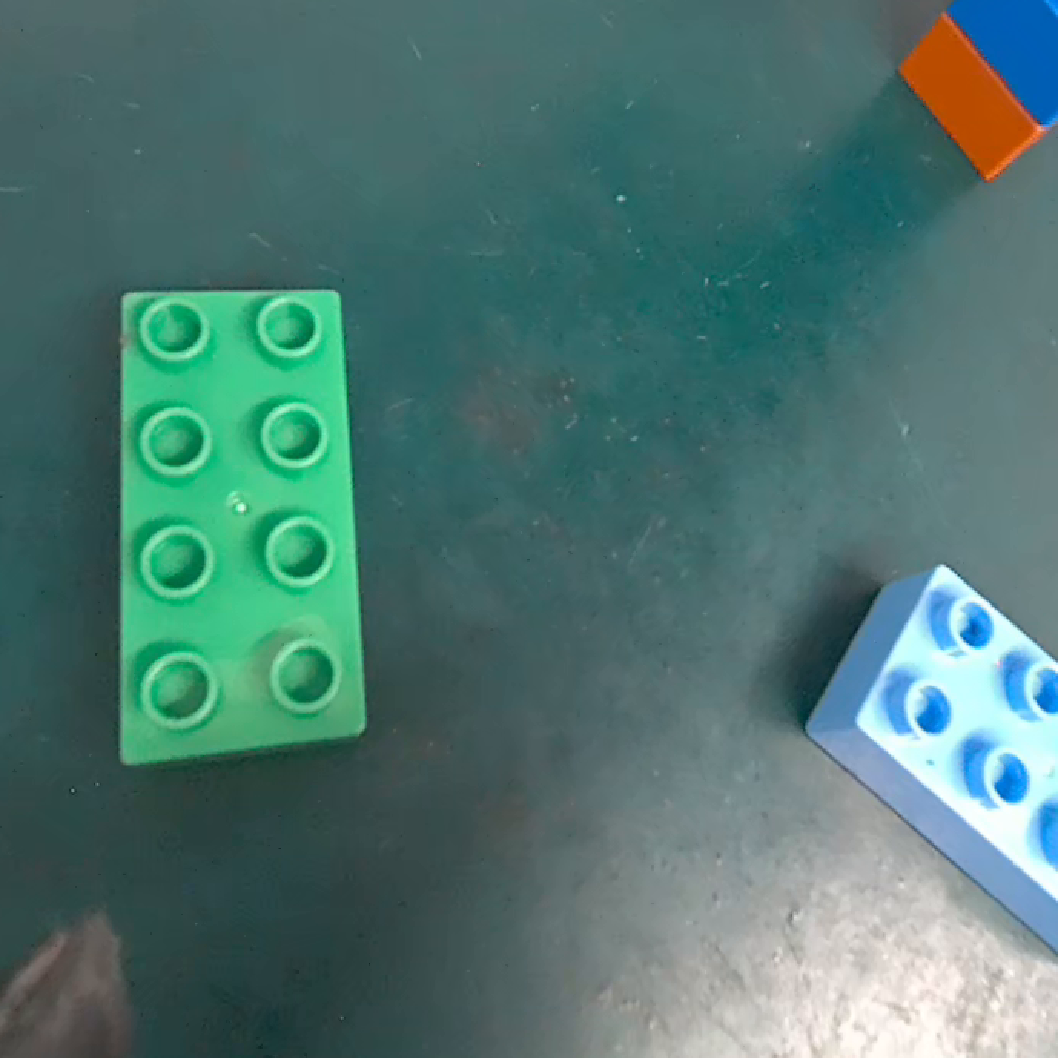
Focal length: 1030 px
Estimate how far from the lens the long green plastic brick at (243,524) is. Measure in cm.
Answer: 14.6 centimeters.
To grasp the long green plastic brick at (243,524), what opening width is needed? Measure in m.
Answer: 0.031 meters.
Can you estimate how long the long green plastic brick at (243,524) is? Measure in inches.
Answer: 2.5 inches.
